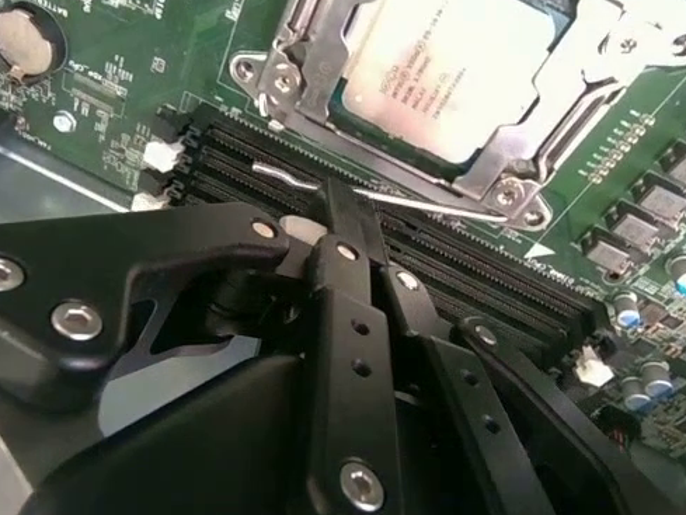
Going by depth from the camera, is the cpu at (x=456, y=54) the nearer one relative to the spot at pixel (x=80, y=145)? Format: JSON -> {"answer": true}
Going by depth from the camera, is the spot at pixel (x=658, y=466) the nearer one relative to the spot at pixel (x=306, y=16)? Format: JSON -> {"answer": false}
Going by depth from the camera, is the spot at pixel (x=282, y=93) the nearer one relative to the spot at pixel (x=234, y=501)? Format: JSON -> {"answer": false}
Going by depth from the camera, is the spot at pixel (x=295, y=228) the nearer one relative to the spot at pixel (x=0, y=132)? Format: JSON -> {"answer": true}
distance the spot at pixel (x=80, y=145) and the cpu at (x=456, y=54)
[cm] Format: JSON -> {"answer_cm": 13}
